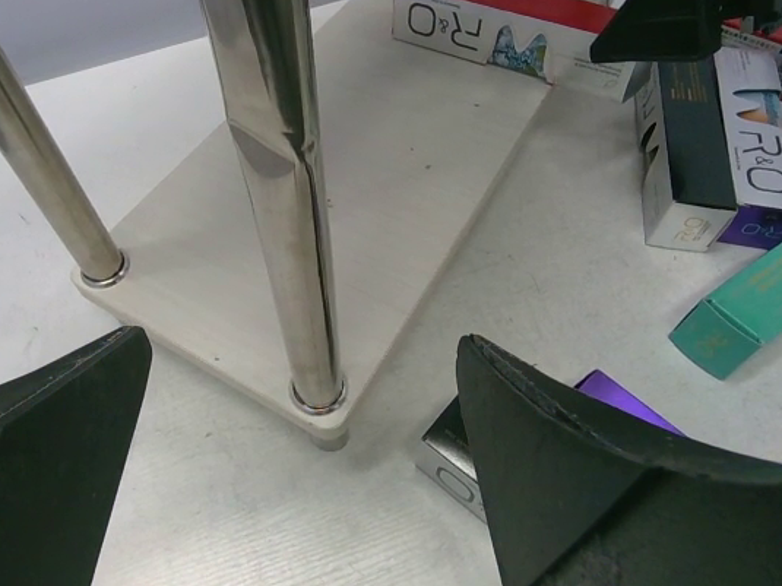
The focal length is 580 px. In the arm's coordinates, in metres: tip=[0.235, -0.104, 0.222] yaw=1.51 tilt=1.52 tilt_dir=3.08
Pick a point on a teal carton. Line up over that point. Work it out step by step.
Teal carton: at (747, 313)
Spot straight below the gripper: (338, 535)
Gap right in the picture ≈ 0.237 m
Gap up in the picture ≈ 0.107 m
Picture right, in the arm's axes = (cos(yaw), sin(yaw)) = (cos(1.51), sin(1.51)) = (0.061, 0.998)
Picture up, in the arm's axes = (-sin(yaw), cos(yaw)) = (-0.998, 0.061)
Move = gap right × picture right + gap up × picture up = 0.237 × (0.061, 0.998) + 0.107 × (-0.998, 0.061) = (-0.092, 0.243) m
New position = tip + move = (0.235, -0.104) + (-0.092, 0.243) = (0.143, 0.139) m
Length of the move = √((-0.092)² + 0.243²) = 0.260 m
Already lined up (within 0.02 m)? 0.260 ≥ 0.02, so no
